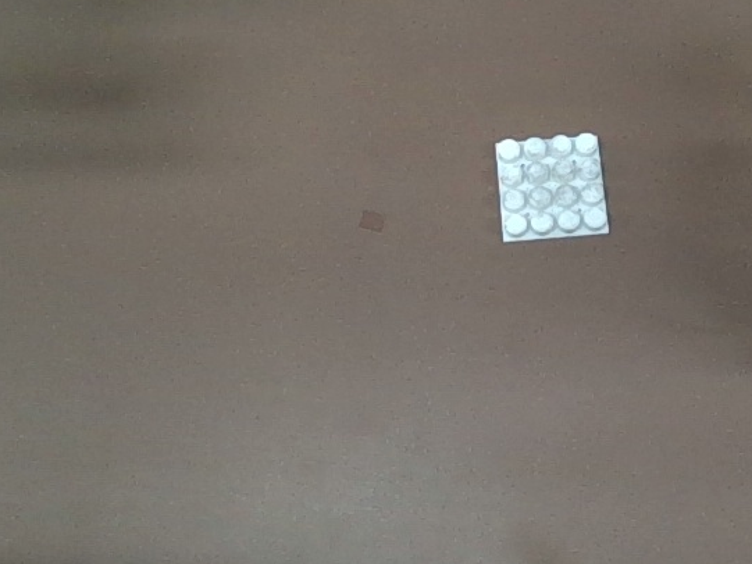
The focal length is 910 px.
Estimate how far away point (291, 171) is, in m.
1.132
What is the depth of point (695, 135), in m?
1.148
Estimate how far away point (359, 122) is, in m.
1.153
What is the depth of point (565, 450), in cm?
102.3
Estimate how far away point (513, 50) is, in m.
1.187
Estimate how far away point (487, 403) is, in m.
1.039
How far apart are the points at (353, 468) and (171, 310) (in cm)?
28.9
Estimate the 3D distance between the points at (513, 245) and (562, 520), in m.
0.319
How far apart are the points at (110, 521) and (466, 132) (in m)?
0.603
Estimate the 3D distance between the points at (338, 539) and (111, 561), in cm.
24.5
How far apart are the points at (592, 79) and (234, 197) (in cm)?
47.7
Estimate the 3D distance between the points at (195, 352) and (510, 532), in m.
0.417
